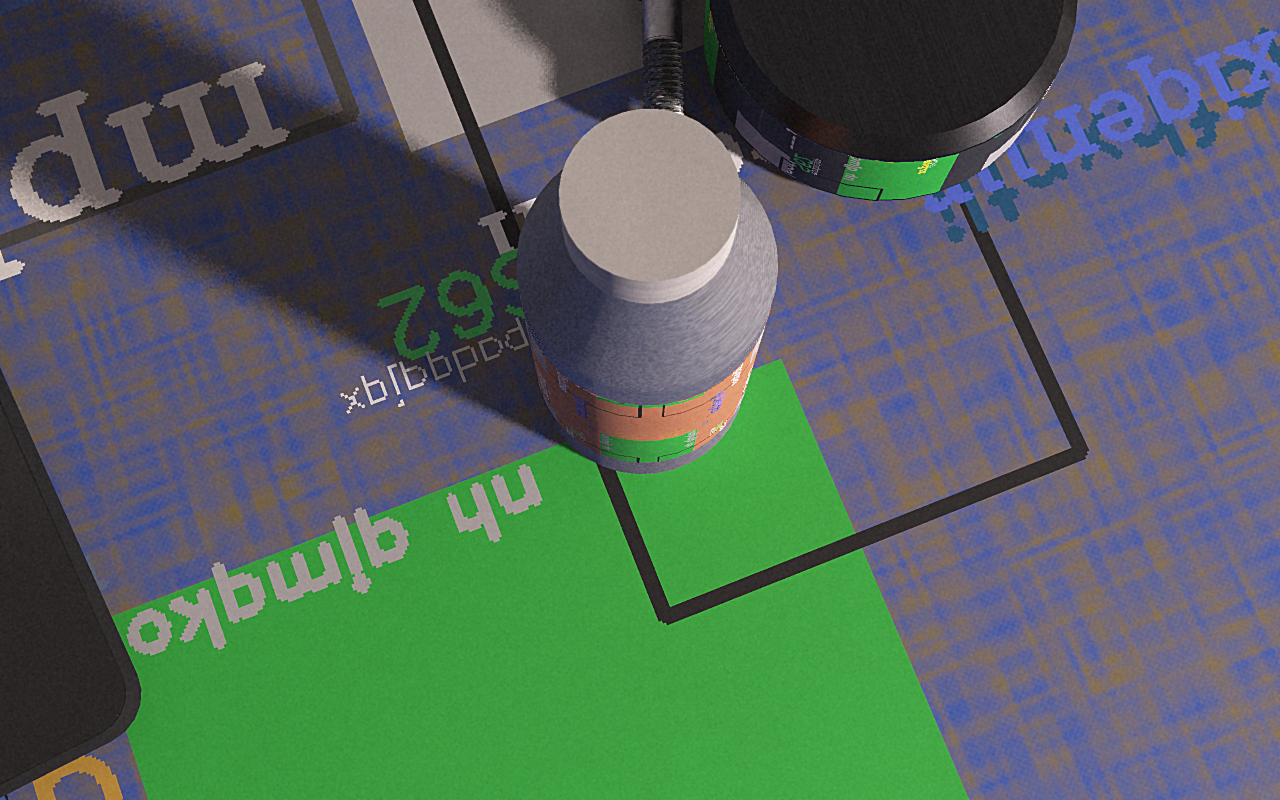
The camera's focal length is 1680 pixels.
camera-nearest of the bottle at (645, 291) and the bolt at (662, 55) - The bottle
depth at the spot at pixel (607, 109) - 41 centimeters
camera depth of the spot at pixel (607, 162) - 28 centimeters
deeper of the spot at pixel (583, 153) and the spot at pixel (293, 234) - The spot at pixel (293, 234)
